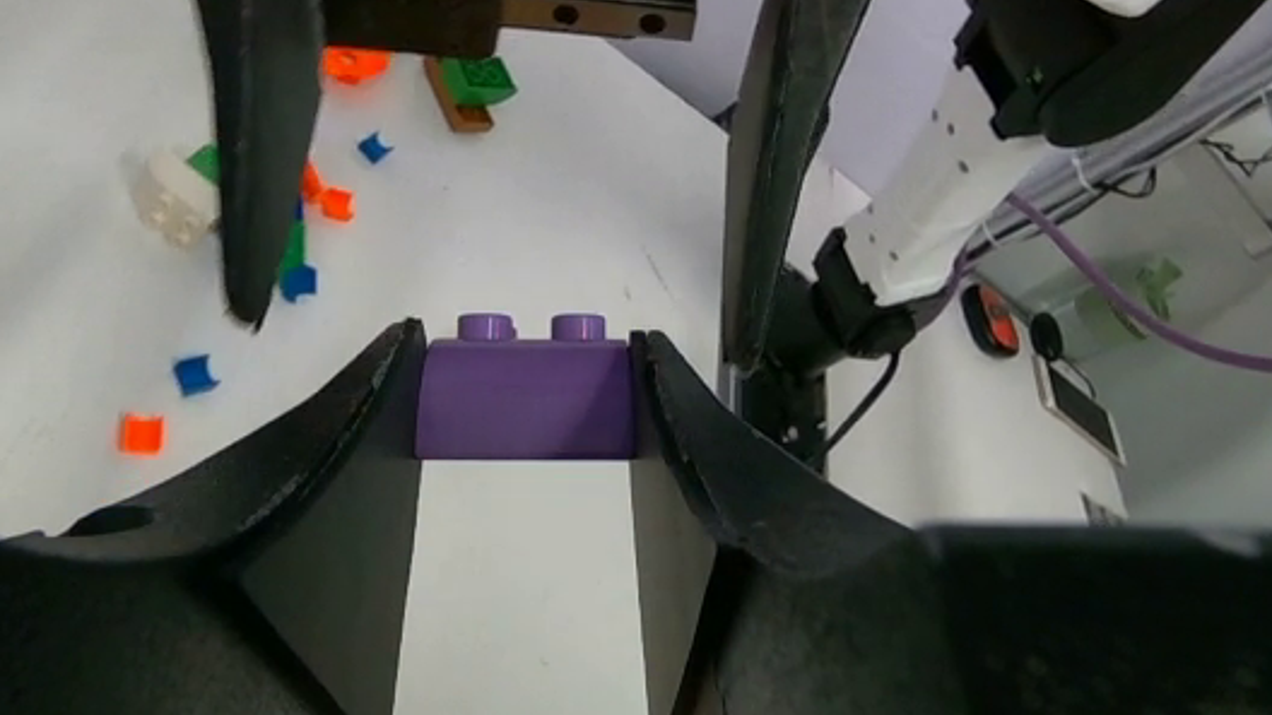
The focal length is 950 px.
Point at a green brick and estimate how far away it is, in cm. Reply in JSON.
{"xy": [475, 83], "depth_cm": 65.6}
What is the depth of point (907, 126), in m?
0.941
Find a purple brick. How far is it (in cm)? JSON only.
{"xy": [502, 398], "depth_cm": 13.5}
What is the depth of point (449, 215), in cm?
61.5
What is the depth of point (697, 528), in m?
0.073
